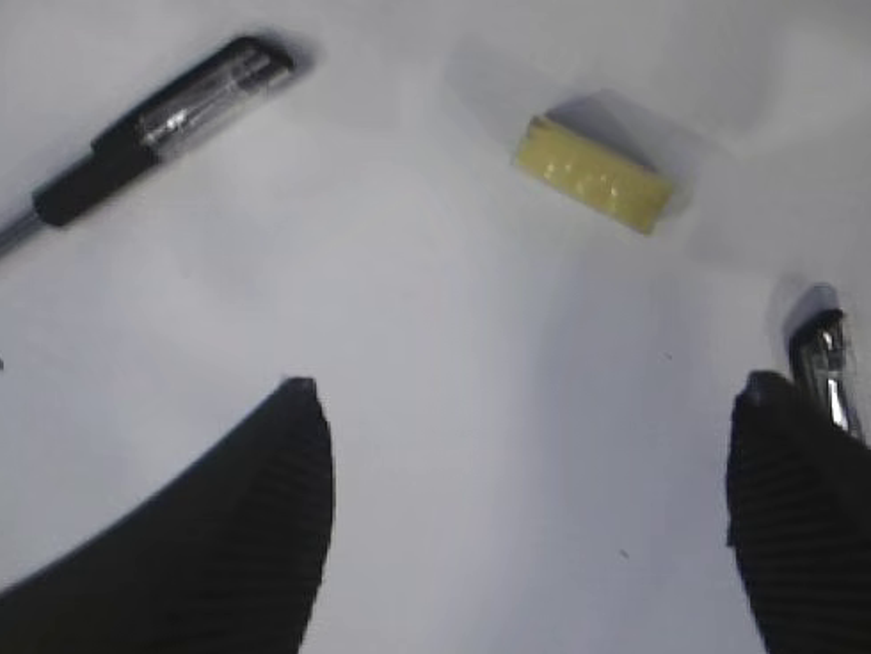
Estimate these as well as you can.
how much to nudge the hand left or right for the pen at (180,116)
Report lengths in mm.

Left by 76 mm

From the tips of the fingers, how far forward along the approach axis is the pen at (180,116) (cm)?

9.2 cm

